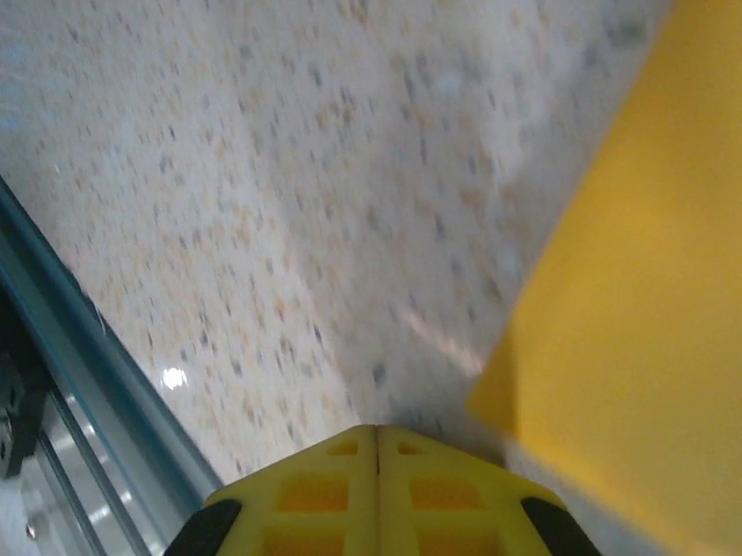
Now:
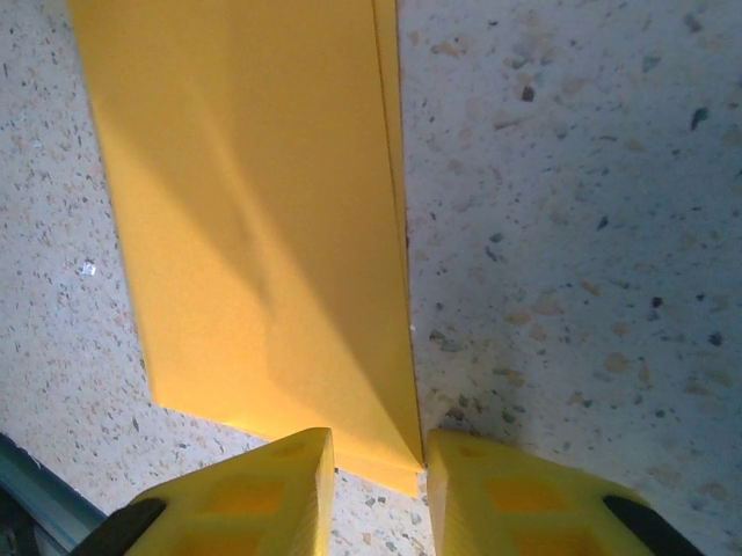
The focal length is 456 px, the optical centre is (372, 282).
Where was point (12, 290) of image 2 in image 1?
[208, 76]
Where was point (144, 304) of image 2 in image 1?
[598, 191]
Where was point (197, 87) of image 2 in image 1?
out of view
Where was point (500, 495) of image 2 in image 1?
on the gripper
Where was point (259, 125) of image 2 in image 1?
out of view
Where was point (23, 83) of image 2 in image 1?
out of view
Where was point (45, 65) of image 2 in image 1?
out of view
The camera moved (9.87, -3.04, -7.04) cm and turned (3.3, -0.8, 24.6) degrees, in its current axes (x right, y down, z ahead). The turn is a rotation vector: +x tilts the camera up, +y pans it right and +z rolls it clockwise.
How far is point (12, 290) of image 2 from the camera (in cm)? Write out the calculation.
In image 1: (208, 76)
Lens distortion: small
Corrected for the turn = (208, 76) rotated by (-3.3, 0.8, -24.6) degrees = (154, 190)
Parallax in x = 154 - 12 = 142 px
Pixels from centre = 154 - 372 = -218 px
Depth = (focal length × move right - pixels from centre × move ahead) / parallax = (456 × 9.87 - (-218) × (-7.04)) / 142 = (4500.72 - 1534.72) / 142 = 2966 / 142 = 20.9 cm
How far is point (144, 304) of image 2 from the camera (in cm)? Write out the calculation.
In image 1: (598, 191)
Lens distortion: small
Corrected for the turn = (598, 191) rotated by (-3.3, 0.8, -24.6) degrees = (550, 131)
Parallax in x = 550 - 144 = 406 px
Pixels from centre = 550 - 372 = 178 px
Depth = (focal length × move right - pixels from centre × move ahead) / parallax = (456 × 9.87 - 178 × (-7.04)) / 406 = (4500.72 - (-1253.12)) / 406 = 5753.84 / 406 = 14.2 cm
